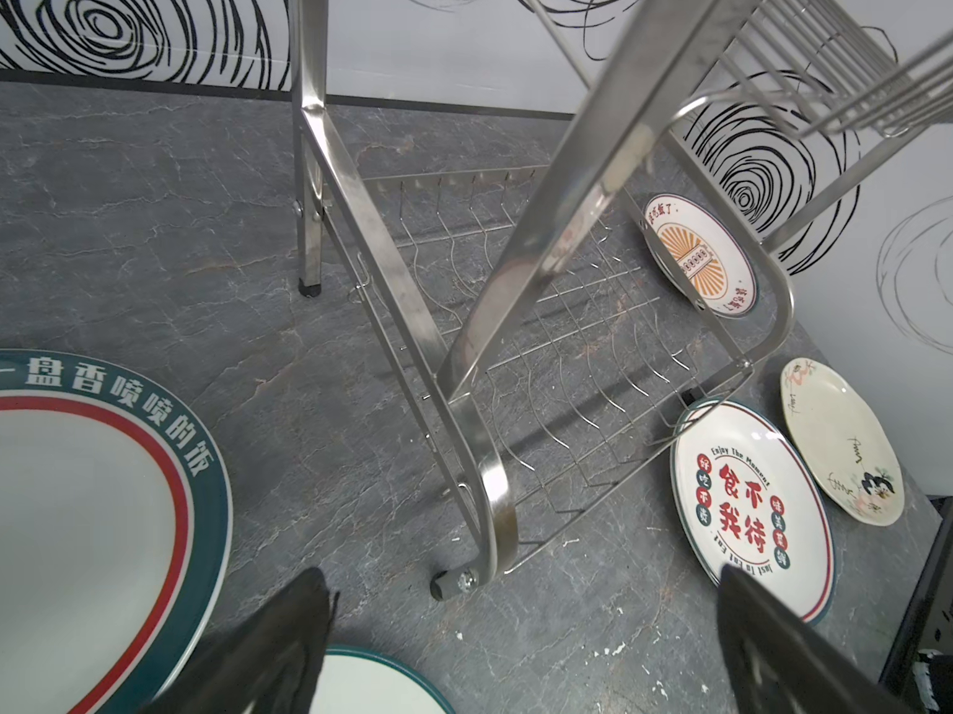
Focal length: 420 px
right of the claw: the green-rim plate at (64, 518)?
no

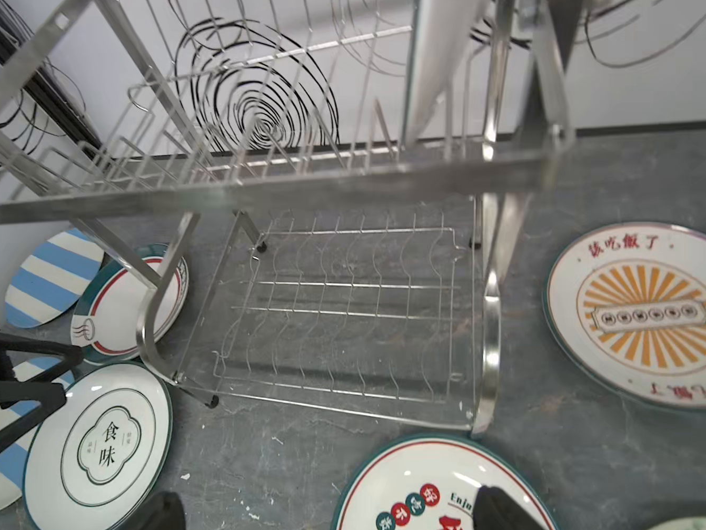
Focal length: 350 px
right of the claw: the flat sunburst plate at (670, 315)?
yes

